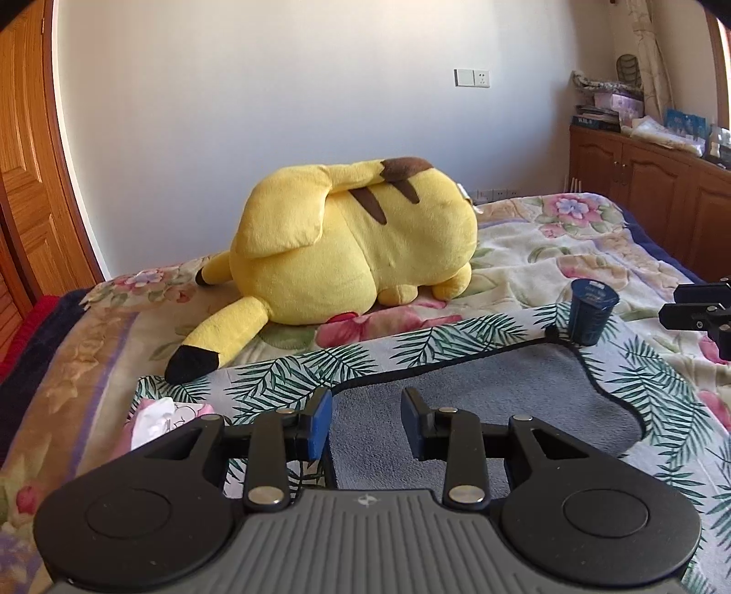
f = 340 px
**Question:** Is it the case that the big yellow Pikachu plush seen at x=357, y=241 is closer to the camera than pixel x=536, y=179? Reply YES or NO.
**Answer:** YES

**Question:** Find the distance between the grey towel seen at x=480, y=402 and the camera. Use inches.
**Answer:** I'd say 12.4 inches.

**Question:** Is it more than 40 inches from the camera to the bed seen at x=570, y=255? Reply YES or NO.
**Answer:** NO

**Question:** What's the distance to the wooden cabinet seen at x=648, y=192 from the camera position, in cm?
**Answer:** The wooden cabinet seen at x=648, y=192 sits about 99.6 centimetres away.

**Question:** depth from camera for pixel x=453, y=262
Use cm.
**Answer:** About 50.4 centimetres from the camera.

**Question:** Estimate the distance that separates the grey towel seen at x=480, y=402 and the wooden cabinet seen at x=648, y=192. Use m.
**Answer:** About 1.403 metres apart.

